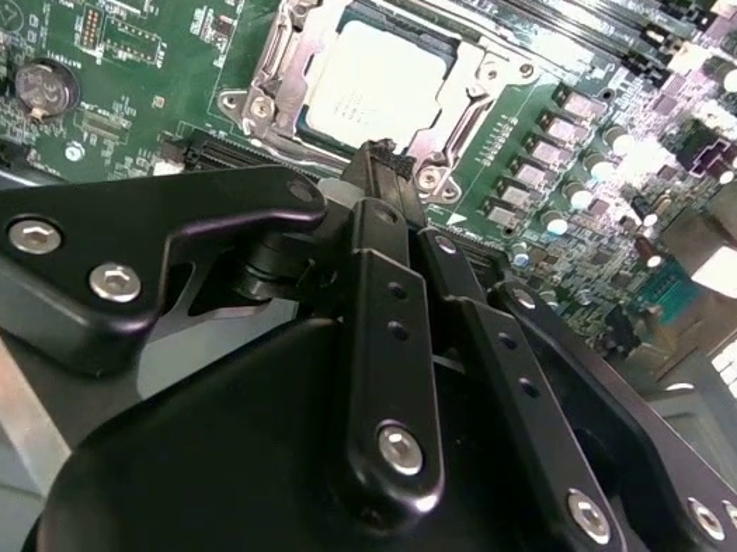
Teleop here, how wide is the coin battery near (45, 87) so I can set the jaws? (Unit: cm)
2.3 cm
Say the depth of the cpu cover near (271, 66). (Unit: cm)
19.6 cm
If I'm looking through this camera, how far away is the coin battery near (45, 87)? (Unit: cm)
20.5 cm
